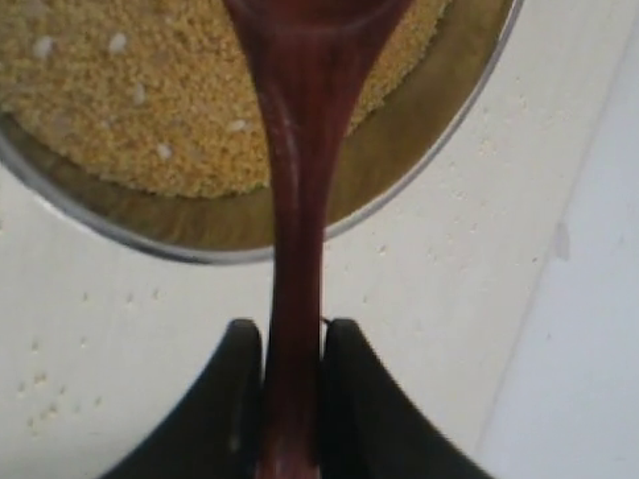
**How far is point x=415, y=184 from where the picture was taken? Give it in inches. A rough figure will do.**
11

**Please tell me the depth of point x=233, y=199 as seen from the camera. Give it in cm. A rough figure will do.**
15

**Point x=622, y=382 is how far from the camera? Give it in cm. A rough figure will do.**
37

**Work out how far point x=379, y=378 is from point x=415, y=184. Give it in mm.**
188

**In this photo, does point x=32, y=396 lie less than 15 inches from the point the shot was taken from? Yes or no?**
yes

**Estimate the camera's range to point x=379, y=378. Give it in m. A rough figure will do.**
0.10

